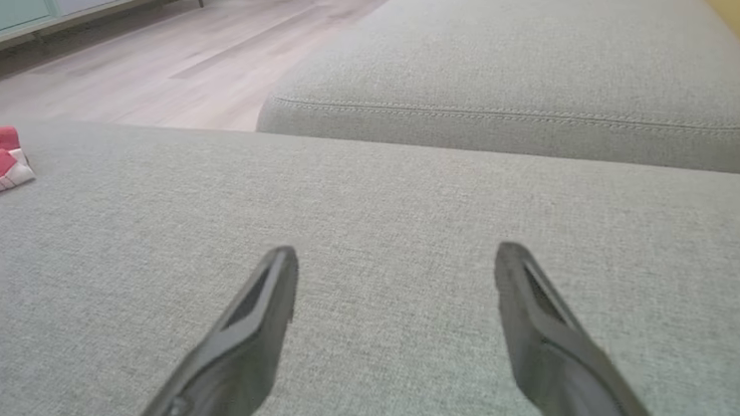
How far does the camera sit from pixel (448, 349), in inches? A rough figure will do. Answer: 6 in or so.
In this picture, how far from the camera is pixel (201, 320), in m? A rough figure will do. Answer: That's 0.19 m.
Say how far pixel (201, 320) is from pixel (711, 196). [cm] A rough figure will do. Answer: Around 25 cm, point to point.
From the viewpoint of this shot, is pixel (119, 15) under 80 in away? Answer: No.
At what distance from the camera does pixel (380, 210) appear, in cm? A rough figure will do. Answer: Somewhere near 25 cm.
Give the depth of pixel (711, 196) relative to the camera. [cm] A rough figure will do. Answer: About 24 cm from the camera.
